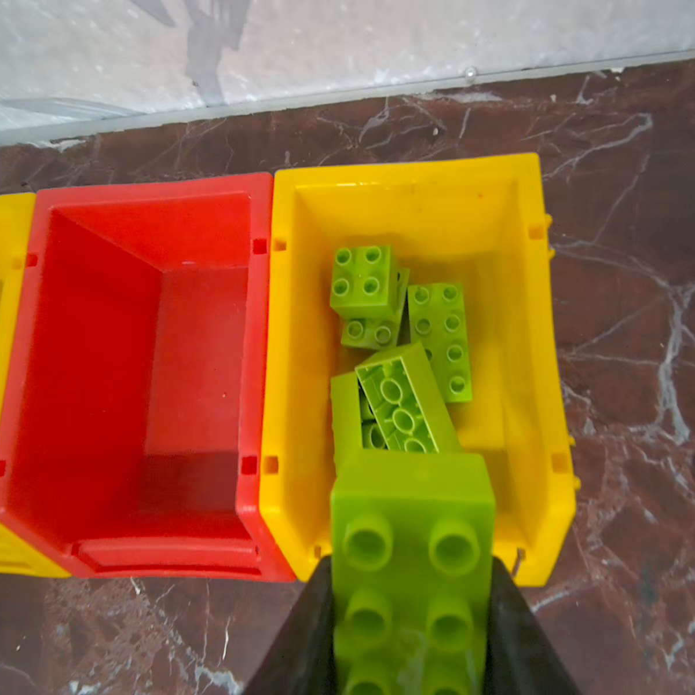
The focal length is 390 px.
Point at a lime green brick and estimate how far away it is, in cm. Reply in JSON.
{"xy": [413, 505], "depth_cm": 7.4}
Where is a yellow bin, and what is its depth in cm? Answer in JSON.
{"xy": [459, 215], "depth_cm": 20.0}
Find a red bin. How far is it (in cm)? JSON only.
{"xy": [127, 479], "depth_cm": 22.7}
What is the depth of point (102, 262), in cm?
21.5
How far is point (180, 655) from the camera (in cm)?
22.3
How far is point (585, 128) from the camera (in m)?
0.255
